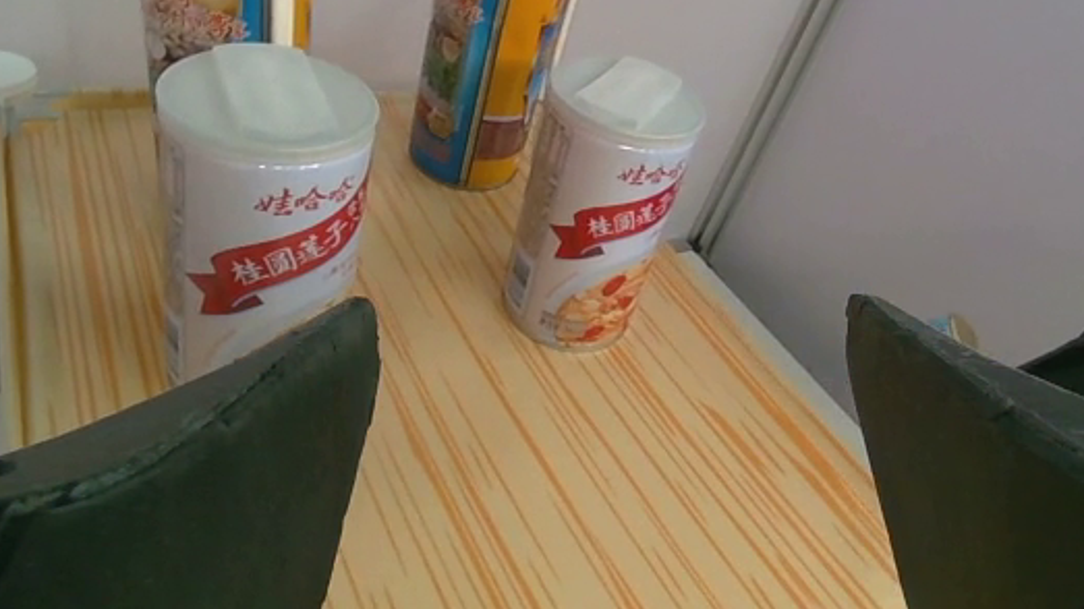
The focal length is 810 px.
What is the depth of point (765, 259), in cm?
102.2
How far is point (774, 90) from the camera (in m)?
0.95
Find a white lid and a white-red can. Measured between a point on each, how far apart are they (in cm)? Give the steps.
White lid: at (264, 102), depth ≈ 24.8 cm
White-red can: at (622, 123), depth ≈ 31.3 cm
Difference across the image ≈ 11.1 cm
Depth difference = 31.3 − 24.8 = 6.5 cm
Distance = √(difference across the image² + depth difference²) = √(11.1² + 6.5²) = 12.9 cm
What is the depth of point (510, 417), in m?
0.33
